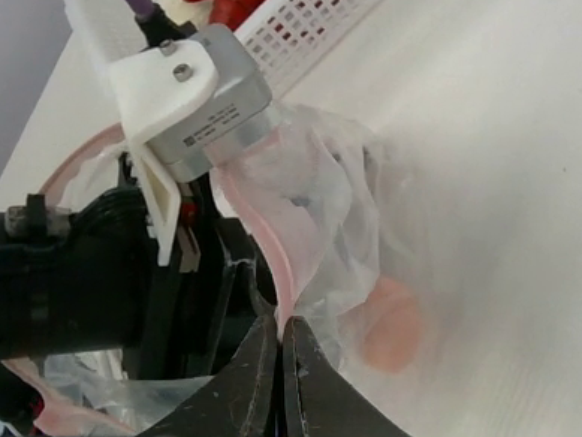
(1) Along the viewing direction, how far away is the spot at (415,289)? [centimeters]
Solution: 37.9 cm.
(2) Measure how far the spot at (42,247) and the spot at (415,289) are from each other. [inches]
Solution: 9.6 in.
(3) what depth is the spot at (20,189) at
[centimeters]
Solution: 67.1 cm.
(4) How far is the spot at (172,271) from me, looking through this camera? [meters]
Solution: 0.207 m.
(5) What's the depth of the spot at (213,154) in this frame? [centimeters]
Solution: 18.8 cm.
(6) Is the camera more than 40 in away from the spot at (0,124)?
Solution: No.
